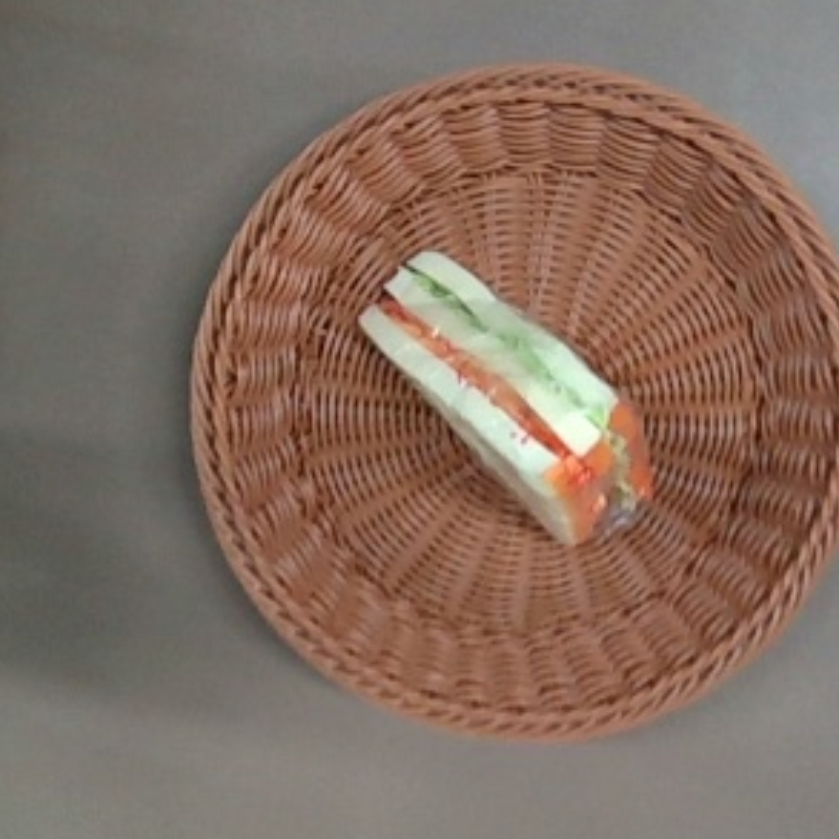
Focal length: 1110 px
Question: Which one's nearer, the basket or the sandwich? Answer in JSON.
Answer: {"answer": "sandwich"}

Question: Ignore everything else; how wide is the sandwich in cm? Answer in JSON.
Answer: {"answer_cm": 5.3}

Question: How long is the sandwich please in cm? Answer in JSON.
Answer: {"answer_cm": 15.0}

